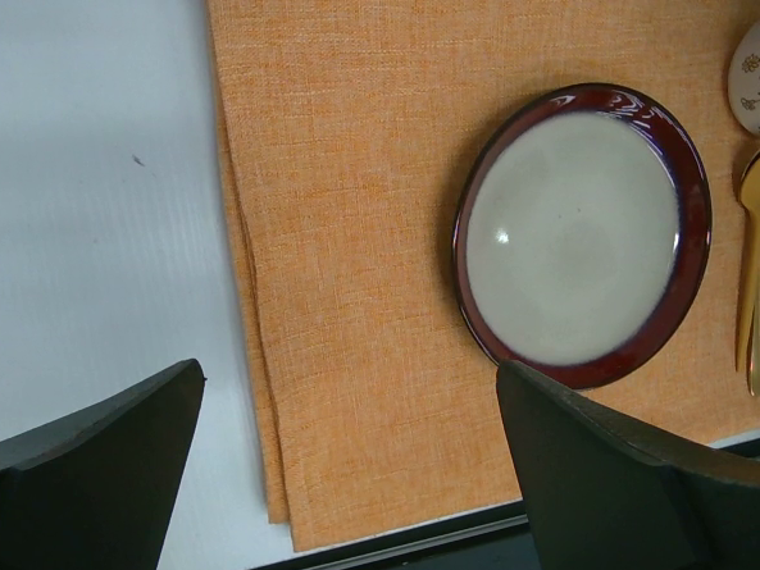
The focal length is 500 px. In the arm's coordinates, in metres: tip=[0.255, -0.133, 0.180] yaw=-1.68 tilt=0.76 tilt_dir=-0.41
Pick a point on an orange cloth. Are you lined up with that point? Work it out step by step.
Orange cloth: at (363, 103)
Where the gripper would land, going straight down: (280, 300)
Error right in the image: about 0.051 m
Error up in the image: about 0.113 m
Image right, in the arm's axes = (cos(yaw), sin(yaw)) = (cos(-1.68), sin(-1.68)) = (-0.109, -0.994)
Image up, in the arm's axes = (-sin(yaw), cos(yaw)) = (0.994, -0.109)
Move = error right * image right + error up * image up = 0.051 * (-0.109, -0.994) + 0.113 * (0.994, -0.109) = (0.107, -0.063) m
New position = tip + move = (0.255, -0.133) + (0.107, -0.063) = (0.362, -0.196) m
Distance to move = sqrt(0.107^2 + (-0.063)^2) = 0.124 m
Lined up (within 0.02 m)? 0.124 >= 0.02, so no
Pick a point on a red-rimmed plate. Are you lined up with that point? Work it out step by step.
Red-rimmed plate: at (582, 240)
Where the gripper would land, going straight down: (280, 300)
Error right in the image: about 0.209 m
Error up in the image: about 0.033 m
Image right, in the arm's axes = (cos(yaw), sin(yaw)) = (cos(-1.68), sin(-1.68)) = (-0.109, -0.994)
Image up, in the arm's axes = (-sin(yaw), cos(yaw)) = (0.994, -0.109)
Move = error right * image right + error up * image up = 0.209 * (-0.109, -0.994) + 0.033 * (0.994, -0.109) = (0.010, -0.211) m
New position = tip + move = (0.255, -0.133) + (0.010, -0.211) = (0.265, -0.344) m
Distance to move = sqrt(0.010^2 + (-0.211)^2) = 0.211 m
Lined up (within 0.02 m)? 0.211 >= 0.02, so no
